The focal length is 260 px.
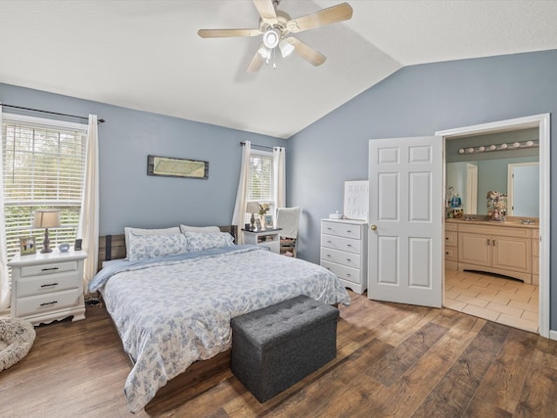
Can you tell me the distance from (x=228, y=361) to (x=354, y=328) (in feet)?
4.49

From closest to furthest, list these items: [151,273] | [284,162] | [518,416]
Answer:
1. [518,416]
2. [151,273]
3. [284,162]

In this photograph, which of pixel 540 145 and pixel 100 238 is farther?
pixel 100 238

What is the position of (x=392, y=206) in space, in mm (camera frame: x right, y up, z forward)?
(1472, 41, 3485)

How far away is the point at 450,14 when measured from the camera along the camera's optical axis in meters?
2.39

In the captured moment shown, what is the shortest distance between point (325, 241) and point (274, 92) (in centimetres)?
239

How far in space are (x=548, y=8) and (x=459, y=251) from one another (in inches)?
150

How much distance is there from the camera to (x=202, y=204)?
4.15 metres

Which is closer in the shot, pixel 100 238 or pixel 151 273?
pixel 151 273

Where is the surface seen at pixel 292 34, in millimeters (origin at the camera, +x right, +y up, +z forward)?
(134, 1801, 2707)

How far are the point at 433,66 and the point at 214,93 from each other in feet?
9.23

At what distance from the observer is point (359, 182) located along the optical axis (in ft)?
13.6

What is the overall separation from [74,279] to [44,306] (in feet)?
1.11

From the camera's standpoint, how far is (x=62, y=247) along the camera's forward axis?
281 cm

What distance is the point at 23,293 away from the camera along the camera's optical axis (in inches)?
94.4

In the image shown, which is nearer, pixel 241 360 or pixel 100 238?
pixel 241 360

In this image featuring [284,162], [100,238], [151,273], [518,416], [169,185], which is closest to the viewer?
[518,416]

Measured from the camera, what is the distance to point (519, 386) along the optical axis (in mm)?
1965

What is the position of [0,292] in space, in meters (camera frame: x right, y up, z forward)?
(-2.92, -0.87, 2.61)

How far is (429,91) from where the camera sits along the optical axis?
3444mm

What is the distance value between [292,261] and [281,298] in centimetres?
82

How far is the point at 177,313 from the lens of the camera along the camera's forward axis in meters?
1.77

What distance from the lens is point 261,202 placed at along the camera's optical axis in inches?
197
